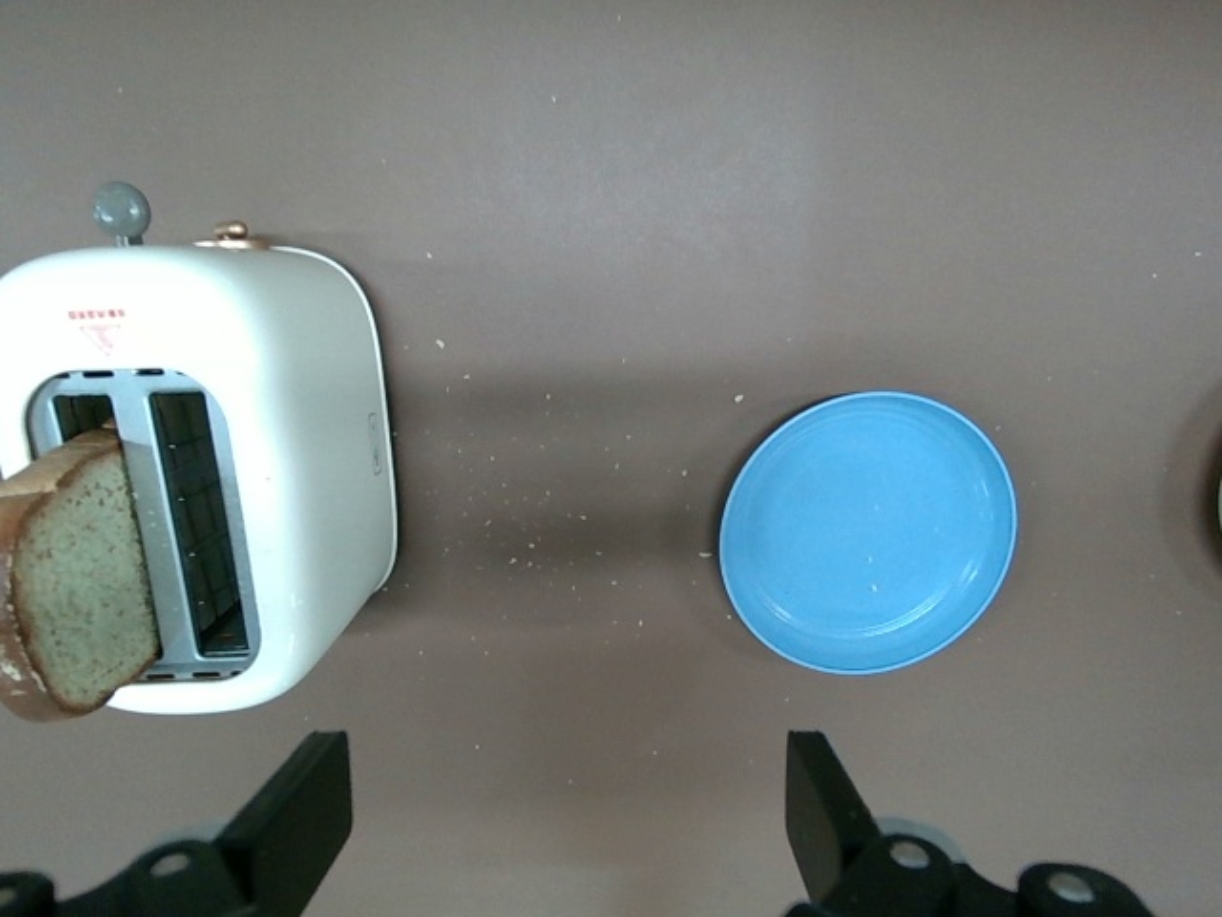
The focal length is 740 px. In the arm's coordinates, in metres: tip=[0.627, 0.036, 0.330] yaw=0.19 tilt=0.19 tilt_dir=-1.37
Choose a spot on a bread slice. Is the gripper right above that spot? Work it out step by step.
Bread slice: at (79, 619)
Where the gripper would land: (599, 420)
Error right in the picture ~ -0.210 m
Error up in the picture ~ -0.033 m
Picture right, in the arm's axes = (cos(yaw), sin(yaw)) = (cos(0.19), sin(0.19)) = (0.982, 0.189)
Picture up, in the arm's axes = (-sin(yaw), cos(yaw)) = (-0.189, 0.982)
Move = error right * picture right + error up * picture up = -0.210 * (0.982, 0.189) + (-0.033) * (-0.189, 0.982) = (-0.200, -0.072) m
Goal = tip + move = (0.627, 0.036) + (-0.200, -0.072) = (0.427, -0.036) m
Length of the move = sqrt((-0.200)**2 + (-0.072)**2) = 0.213 m
Lined up (within 0.02 m)? 0.213 >= 0.02, so no
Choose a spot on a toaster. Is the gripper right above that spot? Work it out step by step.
Toaster: at (226, 352)
Where the gripper would land: (599, 420)
Error right in the picture ~ -0.155 m
Error up in the picture ~ 0.069 m
Picture right, in the arm's axes = (cos(yaw), sin(yaw)) = (cos(0.19), sin(0.19)) = (0.982, 0.189)
Picture up, in the arm's axes = (-sin(yaw), cos(yaw)) = (-0.189, 0.982)
Move = error right * picture right + error up * picture up = -0.155 * (0.982, 0.189) + 0.069 * (-0.189, 0.982) = (-0.165, 0.038) m
Goal = tip + move = (0.627, 0.036) + (-0.165, 0.038) = (0.462, 0.074) m
Length of the move = sqrt((-0.165)**2 + 0.038**2) = 0.169 m
Lined up (within 0.02 m)? 0.169 >= 0.02, so no
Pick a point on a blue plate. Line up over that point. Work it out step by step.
Blue plate: at (871, 516)
Where the gripper would land: (599, 420)
Error right in the picture ~ 0.183 m
Error up in the picture ~ -0.071 m
Picture right, in the arm's axes = (cos(yaw), sin(yaw)) = (cos(0.19), sin(0.19)) = (0.982, 0.189)
Picture up, in the arm's axes = (-sin(yaw), cos(yaw)) = (-0.189, 0.982)
Move = error right * picture right + error up * picture up = 0.183 * (0.982, 0.189) + (-0.071) * (-0.189, 0.982) = (0.193, -0.035) m
Goal = tip + move = (0.627, 0.036) + (0.193, -0.035) = (0.820, 0.001) m
Length of the move = sqrt(0.193**2 + (-0.035)**2) = 0.196 m
Lined up already (within 0.02 m)? 0.196 >= 0.02, so no
